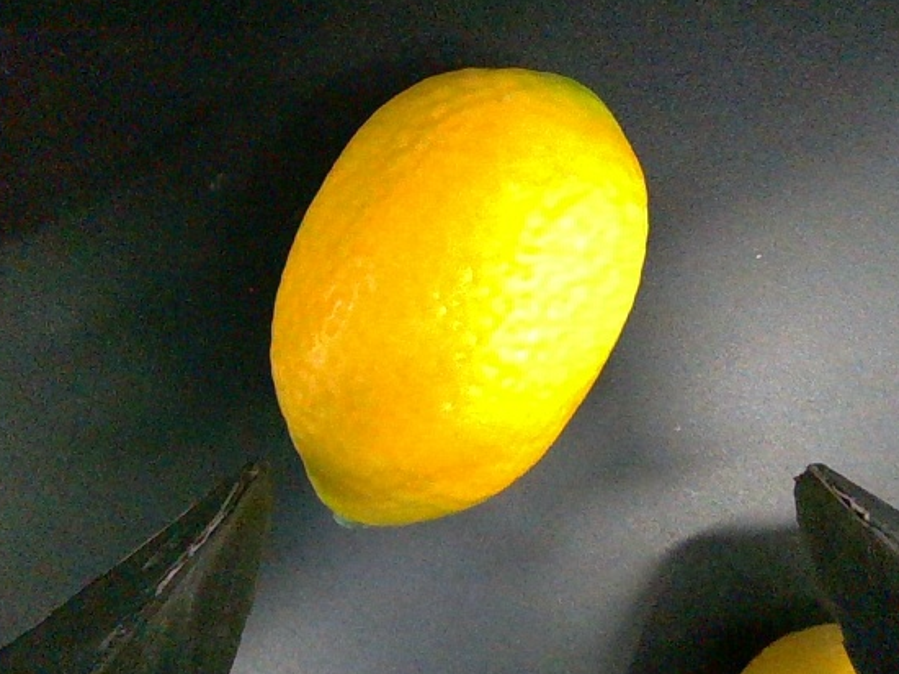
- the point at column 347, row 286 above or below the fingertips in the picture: above
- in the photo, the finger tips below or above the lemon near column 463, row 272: below
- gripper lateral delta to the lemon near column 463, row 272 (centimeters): left by 1.0
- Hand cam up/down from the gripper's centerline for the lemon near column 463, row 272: up
